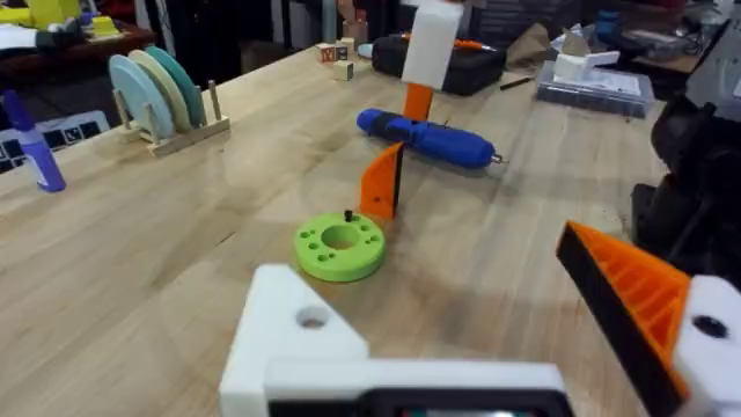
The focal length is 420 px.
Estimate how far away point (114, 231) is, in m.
0.44
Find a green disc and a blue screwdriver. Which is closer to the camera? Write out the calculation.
Green disc: at (338, 244), depth ≈ 42.9 cm
Blue screwdriver: at (454, 145), depth ≈ 55.5 cm
Comparison: 42.9 < 55.5
Closer to the camera: green disc
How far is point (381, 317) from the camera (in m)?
0.36
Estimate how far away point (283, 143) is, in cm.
61.2
